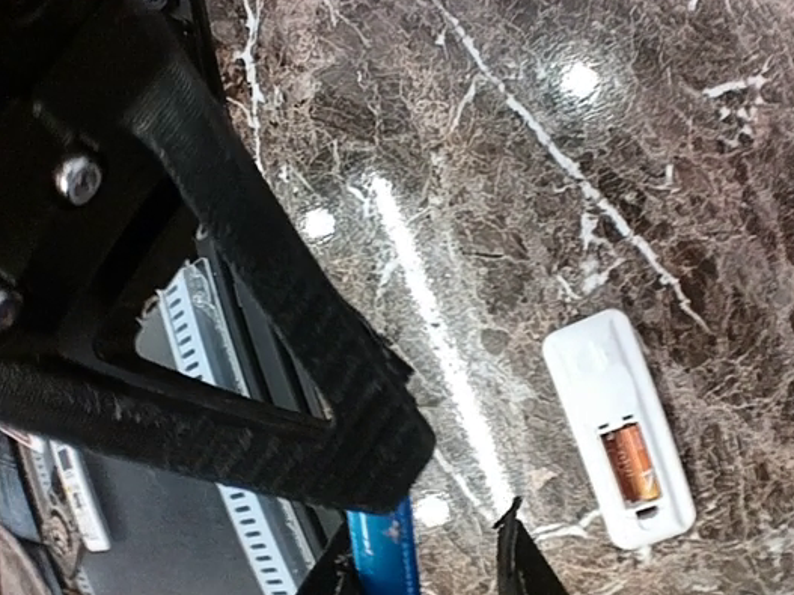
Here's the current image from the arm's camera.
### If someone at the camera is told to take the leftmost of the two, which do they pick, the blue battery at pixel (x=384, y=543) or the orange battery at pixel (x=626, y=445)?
the blue battery

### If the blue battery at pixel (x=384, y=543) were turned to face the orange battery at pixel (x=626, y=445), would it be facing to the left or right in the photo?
right

